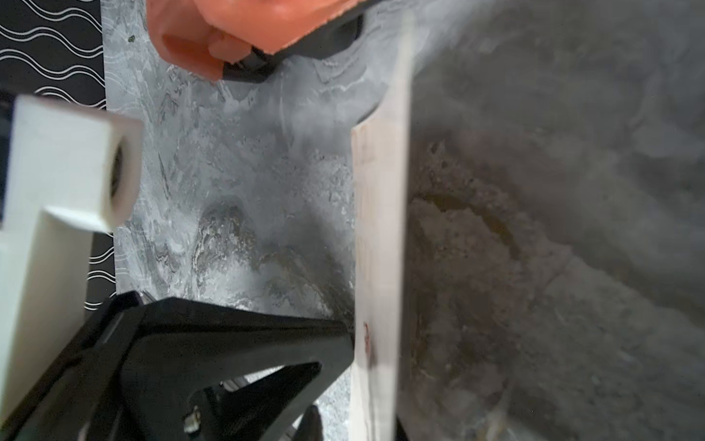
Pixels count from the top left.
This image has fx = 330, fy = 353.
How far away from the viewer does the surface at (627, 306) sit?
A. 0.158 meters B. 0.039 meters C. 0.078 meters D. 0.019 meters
C.
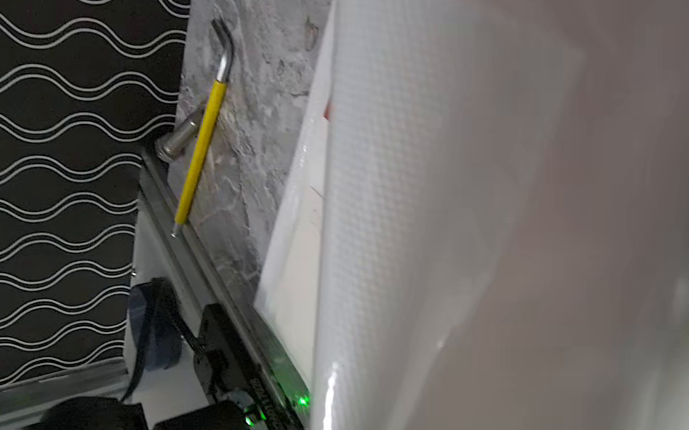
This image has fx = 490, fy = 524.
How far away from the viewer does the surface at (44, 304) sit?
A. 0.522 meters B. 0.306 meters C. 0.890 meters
A.
